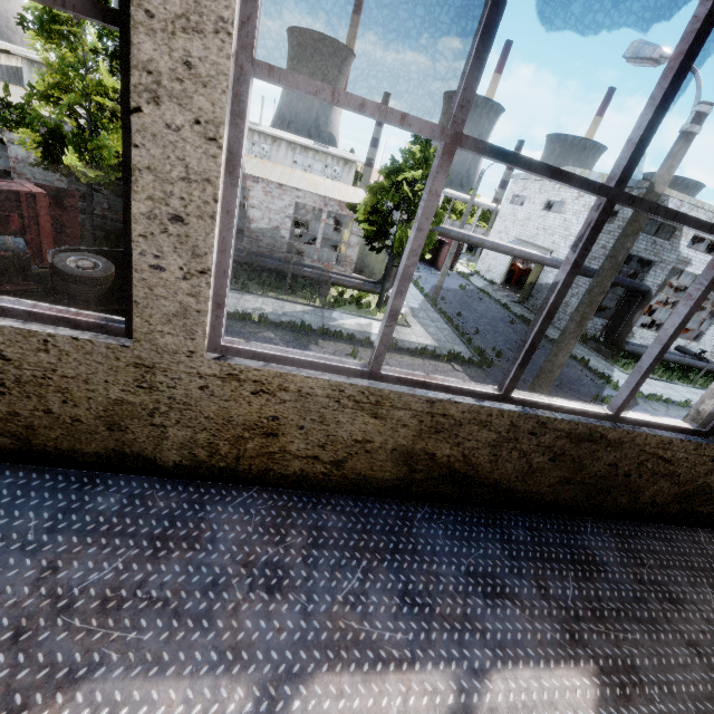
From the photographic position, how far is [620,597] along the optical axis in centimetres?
240

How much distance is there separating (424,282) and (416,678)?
31113 millimetres

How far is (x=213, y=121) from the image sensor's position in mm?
1425

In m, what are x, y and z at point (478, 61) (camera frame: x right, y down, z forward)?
(0.51, -1.23, 1.49)

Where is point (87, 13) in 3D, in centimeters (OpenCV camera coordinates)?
(-97, -124, 129)

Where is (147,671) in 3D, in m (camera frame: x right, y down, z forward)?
(-0.85, 1.28, 1.46)

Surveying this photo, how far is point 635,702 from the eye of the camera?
1.85 meters

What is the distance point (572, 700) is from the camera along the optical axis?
5.84 feet

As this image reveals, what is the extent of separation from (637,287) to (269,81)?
28.3 m

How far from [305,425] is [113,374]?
107 centimetres

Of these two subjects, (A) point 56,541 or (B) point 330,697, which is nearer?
(B) point 330,697

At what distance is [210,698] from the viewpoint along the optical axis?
4.71 feet

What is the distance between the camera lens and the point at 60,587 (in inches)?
64.0

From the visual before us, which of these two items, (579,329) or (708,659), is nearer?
(708,659)

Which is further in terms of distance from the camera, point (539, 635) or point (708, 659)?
point (708, 659)

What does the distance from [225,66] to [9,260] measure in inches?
398

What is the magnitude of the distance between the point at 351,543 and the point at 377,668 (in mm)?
629

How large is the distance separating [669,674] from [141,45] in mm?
3958

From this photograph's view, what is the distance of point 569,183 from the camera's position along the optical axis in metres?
1.77

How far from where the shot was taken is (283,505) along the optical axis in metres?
2.32

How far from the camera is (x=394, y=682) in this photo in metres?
1.65

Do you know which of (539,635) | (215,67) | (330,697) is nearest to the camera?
(215,67)

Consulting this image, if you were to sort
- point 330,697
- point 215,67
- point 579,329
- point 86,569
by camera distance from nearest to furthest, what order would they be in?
point 215,67, point 330,697, point 86,569, point 579,329
